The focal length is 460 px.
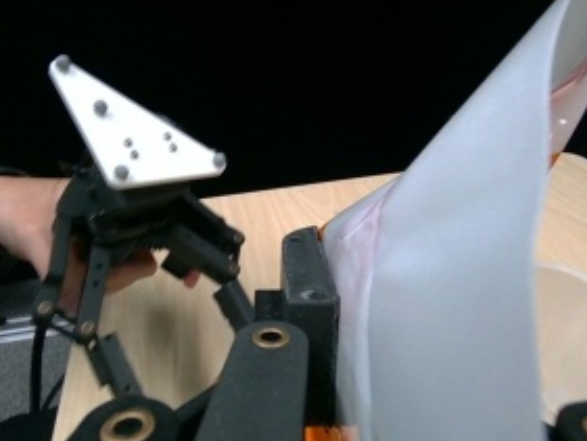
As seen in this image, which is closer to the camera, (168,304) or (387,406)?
(387,406)

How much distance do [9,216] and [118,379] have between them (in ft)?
0.444

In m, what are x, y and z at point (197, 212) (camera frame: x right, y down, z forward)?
(-0.059, -0.005, 0.278)

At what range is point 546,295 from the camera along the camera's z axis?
0.920 ft

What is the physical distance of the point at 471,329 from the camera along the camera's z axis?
0.055 meters

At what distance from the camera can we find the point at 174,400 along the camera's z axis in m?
0.299

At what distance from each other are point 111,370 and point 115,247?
6.7 cm

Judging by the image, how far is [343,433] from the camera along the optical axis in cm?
7.6

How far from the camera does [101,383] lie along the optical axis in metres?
0.217

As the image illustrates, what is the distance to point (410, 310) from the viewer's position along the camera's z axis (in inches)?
2.56

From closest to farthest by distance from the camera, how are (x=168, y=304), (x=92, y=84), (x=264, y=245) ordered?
(x=92, y=84) < (x=168, y=304) < (x=264, y=245)

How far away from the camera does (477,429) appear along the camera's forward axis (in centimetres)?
5.2

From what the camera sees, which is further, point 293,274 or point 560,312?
point 560,312

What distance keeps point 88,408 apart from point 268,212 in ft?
0.859

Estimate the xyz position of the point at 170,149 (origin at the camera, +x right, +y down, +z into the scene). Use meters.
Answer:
(-0.061, -0.035, 0.224)

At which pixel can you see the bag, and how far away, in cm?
(460, 293), 5.7 cm

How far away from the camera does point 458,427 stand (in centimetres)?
5.4

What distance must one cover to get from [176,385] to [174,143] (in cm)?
17.5
